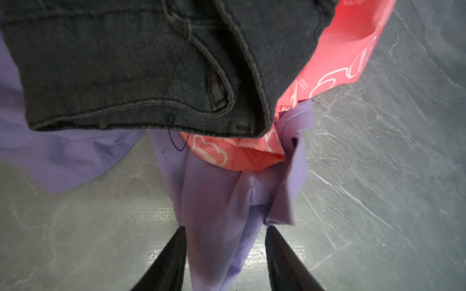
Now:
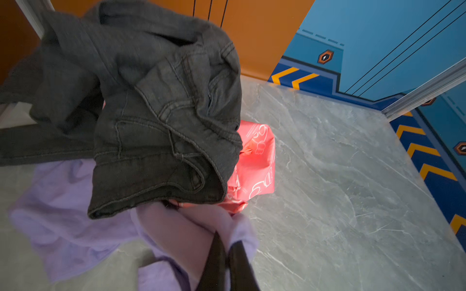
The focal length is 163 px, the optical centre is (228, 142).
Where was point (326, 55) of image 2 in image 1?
out of view
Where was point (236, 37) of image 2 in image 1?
out of view
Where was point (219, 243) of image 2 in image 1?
on the gripper
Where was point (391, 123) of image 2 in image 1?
out of view
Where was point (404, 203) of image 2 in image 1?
out of view
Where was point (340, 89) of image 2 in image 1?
out of view
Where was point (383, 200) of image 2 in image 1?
out of view
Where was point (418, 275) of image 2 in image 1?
out of view
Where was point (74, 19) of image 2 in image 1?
out of view
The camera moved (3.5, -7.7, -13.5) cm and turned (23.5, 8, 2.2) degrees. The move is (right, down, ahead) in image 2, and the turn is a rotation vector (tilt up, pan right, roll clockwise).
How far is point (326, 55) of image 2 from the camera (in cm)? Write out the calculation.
In image 1: out of view, so can't triangulate
Depth ≈ 51.3 cm
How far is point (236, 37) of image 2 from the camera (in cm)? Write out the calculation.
In image 1: out of view, so can't triangulate
Depth ≈ 45.9 cm
